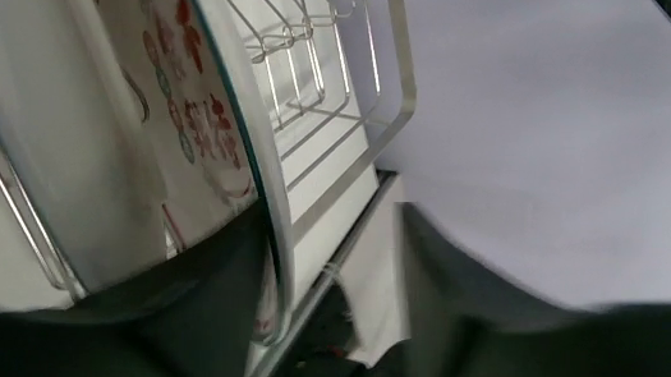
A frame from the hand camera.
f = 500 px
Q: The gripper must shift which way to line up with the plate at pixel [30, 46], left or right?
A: Left
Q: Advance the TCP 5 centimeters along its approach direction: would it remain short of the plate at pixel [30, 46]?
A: Yes
